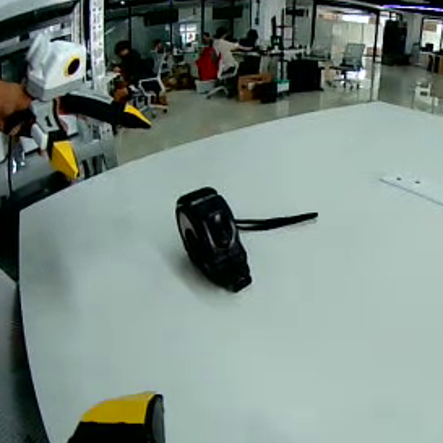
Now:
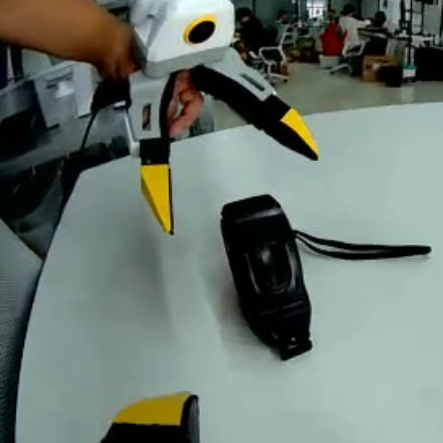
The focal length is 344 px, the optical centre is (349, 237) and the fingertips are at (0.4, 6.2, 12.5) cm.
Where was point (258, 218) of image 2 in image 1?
[205, 199]
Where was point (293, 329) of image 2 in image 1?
[238, 268]
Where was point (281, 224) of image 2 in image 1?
[221, 201]
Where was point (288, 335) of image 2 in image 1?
[235, 273]
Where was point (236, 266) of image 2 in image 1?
[194, 233]
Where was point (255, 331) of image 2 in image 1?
[210, 278]
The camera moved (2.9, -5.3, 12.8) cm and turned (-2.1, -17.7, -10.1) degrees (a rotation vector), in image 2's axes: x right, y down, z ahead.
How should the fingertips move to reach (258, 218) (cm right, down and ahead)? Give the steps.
In image 1: (205, 199)
Lens distortion: too large to triangulate
Depth by eye ≈ 21.2 cm
Right of the camera = (x − centre x) × depth / focal length = (258 − 349) × 21.2 / 344 = -5.6 cm
Down from the camera = (y − centre y) × depth / focal length = (218 − 237) × 21.2 / 344 = -1.2 cm
From the fingertips = (right, down, depth) − fingertips = (-5.6, -1.2, 21.2) − (0.4, 6.2, 12.5) = (-6.0, -7.4, 8.7) cm
Between the fingers? no
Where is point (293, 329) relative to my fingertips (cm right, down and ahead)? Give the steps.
In image 1: (238, 268)
Lens distortion: small
With the camera's turn undone = (238, 268) rotated by (2.1, 17.7, 10.1) degrees = (345, 244)
Parallax in y = 244 − 329 = -85 px
Pixels from centre = 244 − 237 = 7 px
Depth = (focal length × move down − pixels from centre × move ahead) / parallax = (344 × (-5.3) − 7 × 12.8) / (-85) = (-1823.2 − 89.6) / (-85) = -1912.8 / (-85) = 22.5 cm
Right of the camera ≈ -3.8 cm
Down from the camera ≈ 6.2 cm
From the fingertips = (right, down, depth) − fingertips = (-3.8, 6.2, 22.5) − (0.4, 6.2, 12.5) = (-4.2, 0.0, 10.0) cm
Between the fingers? no
